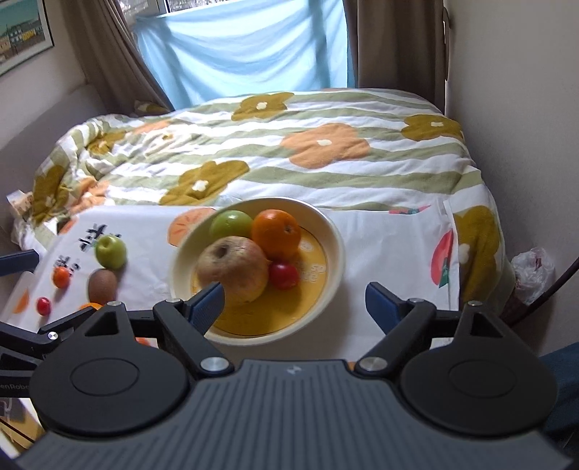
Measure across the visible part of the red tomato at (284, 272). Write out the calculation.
Real size ≈ 3.0 cm
Edge pixels: (284, 261), (284, 290)
Apparent size = 290 - 261 = 29 px
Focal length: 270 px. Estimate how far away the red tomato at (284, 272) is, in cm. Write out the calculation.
Distance = focal length · real size / apparent size = 270 · 3.0 / 29 = 27.9 cm
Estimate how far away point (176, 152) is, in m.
1.000
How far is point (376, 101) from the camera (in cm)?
102.0
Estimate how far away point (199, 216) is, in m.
0.407
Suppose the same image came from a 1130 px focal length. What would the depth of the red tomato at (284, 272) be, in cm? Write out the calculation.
Distance = focal length · real size / apparent size = 1130 · 3.0 / 29 = 116.9 cm
